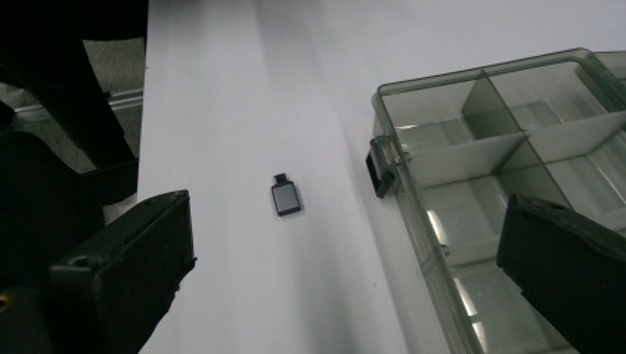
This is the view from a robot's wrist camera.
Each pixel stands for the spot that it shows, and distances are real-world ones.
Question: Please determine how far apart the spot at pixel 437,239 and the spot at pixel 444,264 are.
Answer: around 1.1 centimetres

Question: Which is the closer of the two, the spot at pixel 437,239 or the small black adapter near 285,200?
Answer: the spot at pixel 437,239

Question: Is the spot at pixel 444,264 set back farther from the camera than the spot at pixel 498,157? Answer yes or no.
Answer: no

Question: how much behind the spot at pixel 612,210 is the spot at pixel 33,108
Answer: around 105.2 centimetres

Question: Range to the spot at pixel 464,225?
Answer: around 18.2 centimetres

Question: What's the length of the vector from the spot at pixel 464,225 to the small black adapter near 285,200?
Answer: around 10.4 centimetres

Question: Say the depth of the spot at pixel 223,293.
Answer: around 17.4 centimetres

